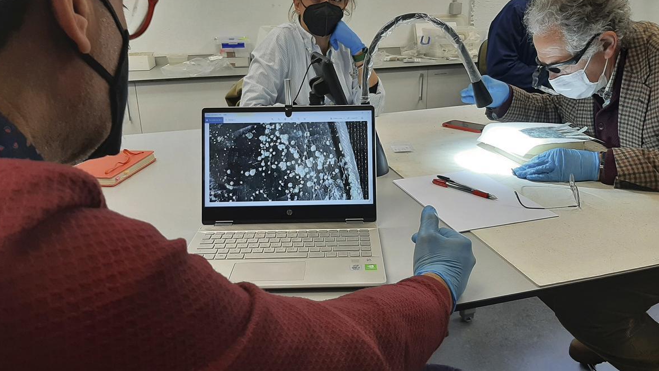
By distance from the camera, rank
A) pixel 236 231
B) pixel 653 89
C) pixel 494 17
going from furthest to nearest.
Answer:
pixel 494 17
pixel 653 89
pixel 236 231

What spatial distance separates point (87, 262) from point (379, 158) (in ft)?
3.46

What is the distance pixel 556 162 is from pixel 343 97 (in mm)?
651

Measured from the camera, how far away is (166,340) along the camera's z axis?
0.38 metres

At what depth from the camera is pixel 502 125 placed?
1667mm

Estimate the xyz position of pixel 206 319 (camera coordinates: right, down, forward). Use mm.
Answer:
(-107, 117, 392)

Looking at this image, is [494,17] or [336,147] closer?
[336,147]

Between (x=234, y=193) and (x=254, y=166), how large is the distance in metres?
0.08

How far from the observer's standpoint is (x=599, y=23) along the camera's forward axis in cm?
146

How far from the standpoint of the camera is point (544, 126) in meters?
1.68

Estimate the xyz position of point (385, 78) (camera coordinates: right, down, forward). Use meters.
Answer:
(0.42, -0.80, 3.34)

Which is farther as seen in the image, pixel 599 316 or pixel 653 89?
pixel 653 89

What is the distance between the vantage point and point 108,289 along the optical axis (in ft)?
1.16

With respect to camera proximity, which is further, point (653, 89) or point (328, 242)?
point (653, 89)

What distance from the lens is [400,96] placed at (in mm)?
3446

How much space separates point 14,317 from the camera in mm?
337

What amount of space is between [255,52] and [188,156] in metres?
0.71

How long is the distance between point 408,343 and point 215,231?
0.57 m

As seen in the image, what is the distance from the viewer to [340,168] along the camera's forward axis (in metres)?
1.07

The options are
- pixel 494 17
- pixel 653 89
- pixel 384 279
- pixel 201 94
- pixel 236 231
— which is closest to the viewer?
pixel 384 279

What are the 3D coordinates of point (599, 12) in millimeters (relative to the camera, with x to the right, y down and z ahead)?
(889, -568, 1464)

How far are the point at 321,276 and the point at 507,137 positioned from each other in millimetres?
1021

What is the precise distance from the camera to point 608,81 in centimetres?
154
